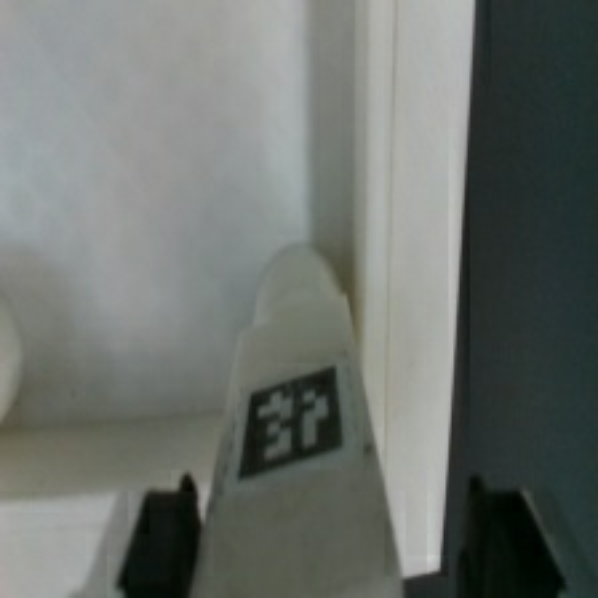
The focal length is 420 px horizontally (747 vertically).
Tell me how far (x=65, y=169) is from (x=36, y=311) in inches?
1.25

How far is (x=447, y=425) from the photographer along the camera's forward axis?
13.6cm

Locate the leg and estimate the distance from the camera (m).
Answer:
[294,401], 0.081 m

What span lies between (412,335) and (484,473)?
0.226ft

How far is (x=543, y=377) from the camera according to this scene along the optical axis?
0.544 feet

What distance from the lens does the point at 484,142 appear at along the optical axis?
0.146 m

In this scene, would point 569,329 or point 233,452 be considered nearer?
point 233,452

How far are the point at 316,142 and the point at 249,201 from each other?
2.5cm

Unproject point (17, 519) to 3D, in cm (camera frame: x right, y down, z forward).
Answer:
(-9.2, 4.1, 13.5)

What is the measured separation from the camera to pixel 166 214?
14.4 cm

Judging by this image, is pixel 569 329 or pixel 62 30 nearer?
pixel 62 30

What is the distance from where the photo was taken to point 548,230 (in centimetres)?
15.4

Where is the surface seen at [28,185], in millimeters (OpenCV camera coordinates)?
(-91, -20, 140)

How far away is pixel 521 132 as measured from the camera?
146 mm

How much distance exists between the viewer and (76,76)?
13.4 centimetres

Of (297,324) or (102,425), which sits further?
(102,425)

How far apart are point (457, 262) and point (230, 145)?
0.075 meters

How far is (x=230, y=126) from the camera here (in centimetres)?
13.9
